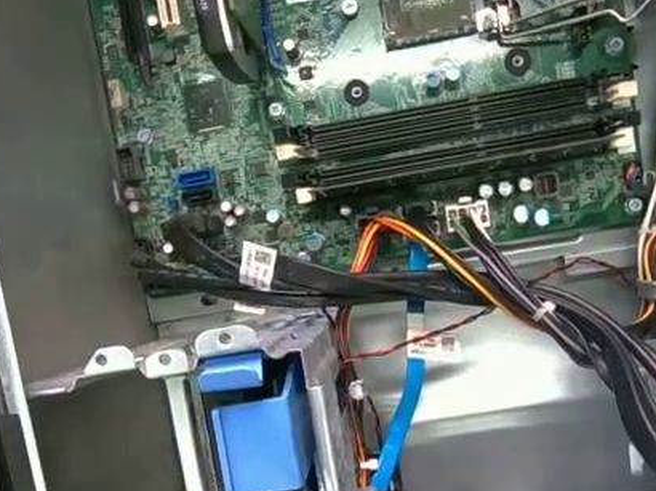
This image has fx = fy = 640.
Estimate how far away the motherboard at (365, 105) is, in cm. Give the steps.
Real size ~ 24.5 cm
Opposite edges: (109, 105), (634, 105)
Apparent size = 634 - 109 = 525 px
Distance from the camera = focal length * real size / apparent size = 640 * 24.5 / 525 = 29.9 cm
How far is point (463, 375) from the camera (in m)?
0.331
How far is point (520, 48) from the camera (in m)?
0.292
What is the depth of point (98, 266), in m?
0.274
